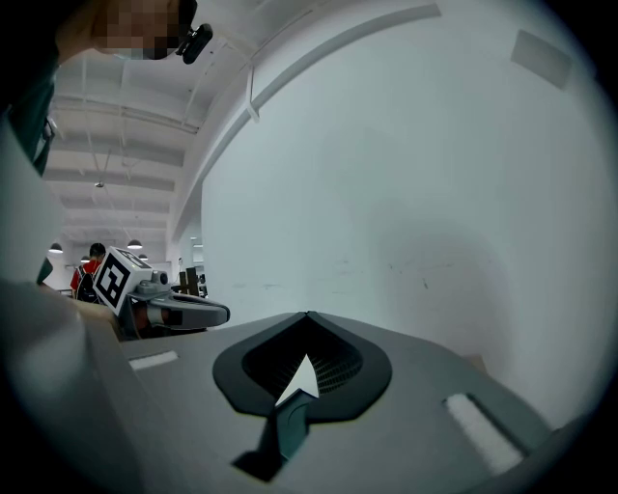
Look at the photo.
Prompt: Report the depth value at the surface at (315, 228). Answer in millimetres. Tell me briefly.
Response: The depth of the surface at (315, 228) is 481 millimetres.

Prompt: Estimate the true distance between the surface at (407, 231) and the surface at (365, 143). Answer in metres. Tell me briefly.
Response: Measured in 3D, the distance from the surface at (407, 231) to the surface at (365, 143) is 0.286 metres.

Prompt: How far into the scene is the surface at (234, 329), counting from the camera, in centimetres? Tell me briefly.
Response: The camera is separated from the surface at (234, 329) by 6.9 centimetres.

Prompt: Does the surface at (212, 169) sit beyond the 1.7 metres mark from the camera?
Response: no

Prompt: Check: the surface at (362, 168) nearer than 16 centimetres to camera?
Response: no

